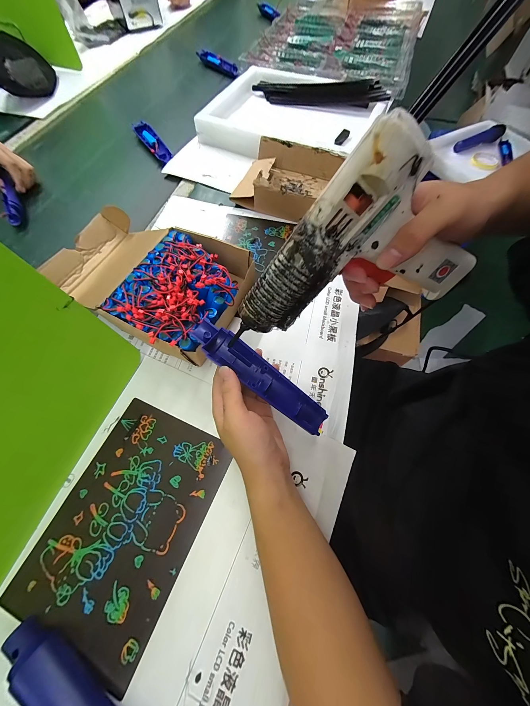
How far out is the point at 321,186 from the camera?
0.468 metres

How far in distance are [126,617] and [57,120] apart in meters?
0.937

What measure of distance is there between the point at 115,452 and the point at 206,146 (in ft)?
2.015

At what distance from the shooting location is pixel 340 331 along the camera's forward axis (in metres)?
0.340

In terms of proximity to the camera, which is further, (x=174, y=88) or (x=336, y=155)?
(x=174, y=88)

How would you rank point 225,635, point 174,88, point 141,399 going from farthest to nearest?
point 174,88 > point 141,399 > point 225,635

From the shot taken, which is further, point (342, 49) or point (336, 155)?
point (342, 49)

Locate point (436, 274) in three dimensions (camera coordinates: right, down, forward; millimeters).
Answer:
(155, -70, 220)

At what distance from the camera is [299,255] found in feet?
0.597

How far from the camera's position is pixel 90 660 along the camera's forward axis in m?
0.212

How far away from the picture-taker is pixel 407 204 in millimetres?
170

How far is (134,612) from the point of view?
222 mm

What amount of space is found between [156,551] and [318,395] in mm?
235

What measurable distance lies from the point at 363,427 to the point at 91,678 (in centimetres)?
39.7

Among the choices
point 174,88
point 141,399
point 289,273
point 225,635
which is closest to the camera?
point 289,273

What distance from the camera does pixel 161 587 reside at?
0.230 metres

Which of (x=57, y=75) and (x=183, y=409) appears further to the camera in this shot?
(x=57, y=75)

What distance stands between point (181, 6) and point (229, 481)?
4.864 ft

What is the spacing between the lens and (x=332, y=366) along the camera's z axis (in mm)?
318

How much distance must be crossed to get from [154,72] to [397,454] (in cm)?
113.8

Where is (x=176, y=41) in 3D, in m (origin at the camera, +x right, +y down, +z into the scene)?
(-0.283, -1.000, 0.780)

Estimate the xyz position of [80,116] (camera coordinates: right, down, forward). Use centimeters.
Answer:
(-45.4, -58.2, 60.0)

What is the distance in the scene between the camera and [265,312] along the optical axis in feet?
0.691
